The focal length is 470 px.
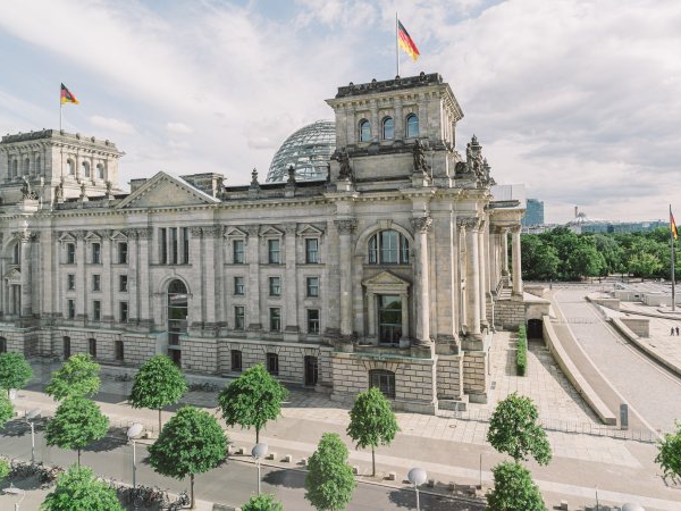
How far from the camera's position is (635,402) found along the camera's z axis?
40.0 metres

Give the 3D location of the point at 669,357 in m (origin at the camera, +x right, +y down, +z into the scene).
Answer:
(38.67, 11.92, 53.98)

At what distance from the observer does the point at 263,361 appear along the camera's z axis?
48604 millimetres

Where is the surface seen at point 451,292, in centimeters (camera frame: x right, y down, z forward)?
(975, 322, 4073)

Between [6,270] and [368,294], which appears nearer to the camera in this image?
[368,294]

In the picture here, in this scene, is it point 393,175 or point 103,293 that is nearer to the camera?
point 393,175

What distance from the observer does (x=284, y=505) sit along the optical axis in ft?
86.9

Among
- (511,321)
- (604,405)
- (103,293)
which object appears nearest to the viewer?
(604,405)

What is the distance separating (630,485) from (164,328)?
45896mm

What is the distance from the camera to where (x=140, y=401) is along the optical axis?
3599 centimetres

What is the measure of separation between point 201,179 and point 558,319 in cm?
5381

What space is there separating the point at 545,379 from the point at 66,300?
57096 millimetres

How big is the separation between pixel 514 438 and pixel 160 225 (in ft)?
141

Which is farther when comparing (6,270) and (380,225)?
(6,270)

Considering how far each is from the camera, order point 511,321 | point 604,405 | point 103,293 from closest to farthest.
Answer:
point 604,405 < point 103,293 < point 511,321

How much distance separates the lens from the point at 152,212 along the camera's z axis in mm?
53247

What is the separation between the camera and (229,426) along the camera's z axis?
35.2 meters

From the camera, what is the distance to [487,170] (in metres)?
55.1

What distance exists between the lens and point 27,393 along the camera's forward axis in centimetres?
4780

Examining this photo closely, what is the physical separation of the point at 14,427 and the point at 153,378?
1371 centimetres

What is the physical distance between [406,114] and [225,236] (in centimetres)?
2278

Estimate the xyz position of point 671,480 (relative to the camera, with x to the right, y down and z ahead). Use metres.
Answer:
(19.77, 13.43, 27.40)

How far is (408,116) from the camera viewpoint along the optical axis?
4302cm
